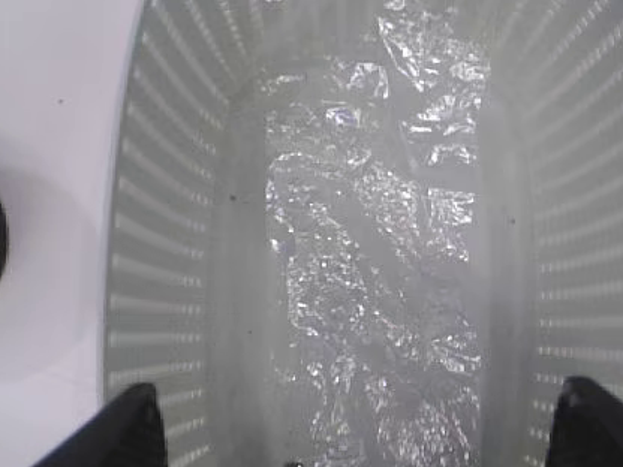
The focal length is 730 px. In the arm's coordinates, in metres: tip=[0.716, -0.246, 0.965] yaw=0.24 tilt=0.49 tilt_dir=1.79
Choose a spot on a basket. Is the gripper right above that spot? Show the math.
Basket: at (163, 289)
Where the gripper would land: (341, 337)
Gap right in the picture ≈ -0.061 m
Gap up in the picture ≈ 0.019 m
Picture right, in the arm's axes = (cos(yaw), sin(yaw)) = (cos(0.24), sin(0.24)) = (0.971, 0.238)
Picture up, in the arm's axes = (-sin(yaw), cos(yaw)) = (-0.238, 0.971)
Move = gap right × picture right + gap up × picture up = -0.061 × (0.971, 0.238) + 0.019 × (-0.238, 0.971) = (-0.064, 0.004) m
Target = tip + move = (0.716, -0.246) + (-0.064, 0.004) = (0.652, -0.242) m
Distance to move = √((-0.064)² + 0.004²) = 0.064 m
Lined up (within 0.02 m)? 0.064 ≥ 0.02, so no
